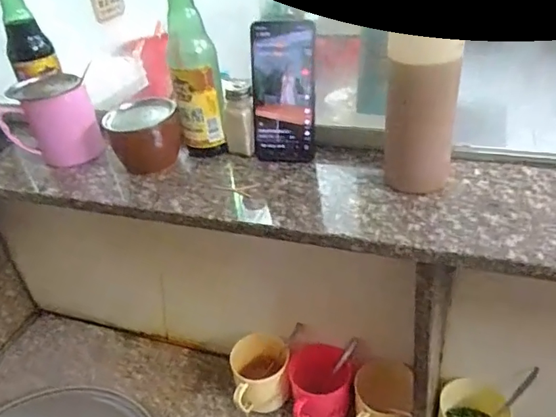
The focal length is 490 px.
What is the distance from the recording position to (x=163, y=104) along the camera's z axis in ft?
2.090

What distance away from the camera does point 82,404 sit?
0.803 meters

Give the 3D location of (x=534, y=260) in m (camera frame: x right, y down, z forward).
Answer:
(0.228, 0.046, 0.432)

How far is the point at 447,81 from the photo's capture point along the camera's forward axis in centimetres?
47.6

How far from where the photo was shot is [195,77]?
579 millimetres

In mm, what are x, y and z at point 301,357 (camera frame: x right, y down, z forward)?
(39, 244, 795)

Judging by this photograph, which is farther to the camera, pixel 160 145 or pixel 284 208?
pixel 160 145

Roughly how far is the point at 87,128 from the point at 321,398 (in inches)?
20.58

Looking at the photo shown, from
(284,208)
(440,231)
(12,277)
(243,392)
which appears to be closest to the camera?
(440,231)

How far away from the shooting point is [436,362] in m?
0.729

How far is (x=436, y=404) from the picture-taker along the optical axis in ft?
2.346

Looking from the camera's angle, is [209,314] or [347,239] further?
[209,314]

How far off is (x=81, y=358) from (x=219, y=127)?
64.0 cm

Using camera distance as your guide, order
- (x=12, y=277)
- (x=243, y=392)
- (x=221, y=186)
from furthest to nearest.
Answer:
(x=12, y=277), (x=243, y=392), (x=221, y=186)

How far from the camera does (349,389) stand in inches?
30.41

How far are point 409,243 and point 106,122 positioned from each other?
1.288 ft

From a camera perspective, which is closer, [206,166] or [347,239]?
[347,239]

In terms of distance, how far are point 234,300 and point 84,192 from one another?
554 millimetres

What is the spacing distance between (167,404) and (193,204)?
0.474 m

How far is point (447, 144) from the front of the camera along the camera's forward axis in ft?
1.684

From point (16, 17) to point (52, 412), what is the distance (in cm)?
59.4

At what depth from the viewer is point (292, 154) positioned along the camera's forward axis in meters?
0.606

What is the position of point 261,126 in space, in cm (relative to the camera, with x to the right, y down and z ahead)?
(-2.1, -10.2, 60.7)
